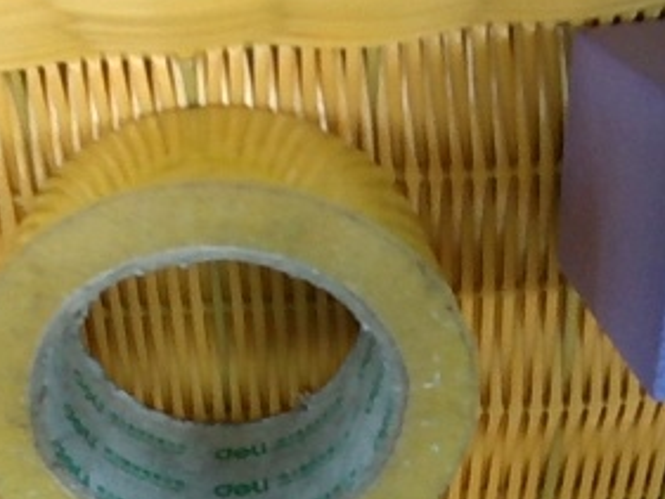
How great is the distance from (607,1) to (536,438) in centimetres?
12.3

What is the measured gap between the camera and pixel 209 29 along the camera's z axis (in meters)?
0.196

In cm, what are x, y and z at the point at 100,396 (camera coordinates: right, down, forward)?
(-6.1, 3.9, 23.6)

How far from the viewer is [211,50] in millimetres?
213

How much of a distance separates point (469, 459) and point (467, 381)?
0.079 m

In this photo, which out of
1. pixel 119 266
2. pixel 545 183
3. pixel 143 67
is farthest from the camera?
pixel 545 183

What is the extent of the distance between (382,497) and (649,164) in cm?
9.3

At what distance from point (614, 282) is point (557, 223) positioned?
39 mm

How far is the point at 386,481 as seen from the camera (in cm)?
21.1

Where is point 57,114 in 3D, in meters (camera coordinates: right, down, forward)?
(-0.066, -0.033, 0.216)

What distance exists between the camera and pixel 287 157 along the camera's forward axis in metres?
0.193

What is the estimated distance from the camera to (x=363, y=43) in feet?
0.703

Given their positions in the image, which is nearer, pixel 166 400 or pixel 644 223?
pixel 644 223

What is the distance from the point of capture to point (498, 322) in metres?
0.251

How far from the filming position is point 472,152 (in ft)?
0.761

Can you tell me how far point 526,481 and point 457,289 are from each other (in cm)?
6.7

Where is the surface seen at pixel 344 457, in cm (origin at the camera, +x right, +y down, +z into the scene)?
(0.2, 5.1, 22.5)

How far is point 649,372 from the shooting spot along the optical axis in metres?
0.192

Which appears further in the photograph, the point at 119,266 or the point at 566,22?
the point at 566,22

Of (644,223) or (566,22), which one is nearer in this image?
(644,223)

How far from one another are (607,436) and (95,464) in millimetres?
144

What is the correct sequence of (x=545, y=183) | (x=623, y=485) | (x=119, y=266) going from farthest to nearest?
1. (x=623, y=485)
2. (x=545, y=183)
3. (x=119, y=266)

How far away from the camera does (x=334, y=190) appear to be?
0.610ft
